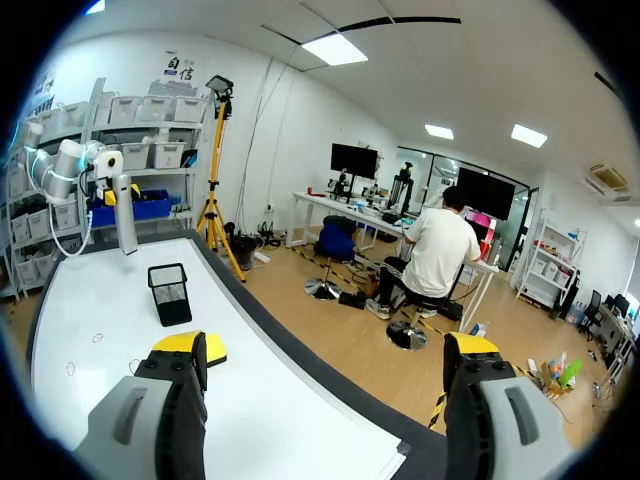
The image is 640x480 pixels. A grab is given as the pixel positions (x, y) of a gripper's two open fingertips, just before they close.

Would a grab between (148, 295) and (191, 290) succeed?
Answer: Yes

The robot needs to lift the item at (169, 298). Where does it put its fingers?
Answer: [[148, 289], [188, 282]]

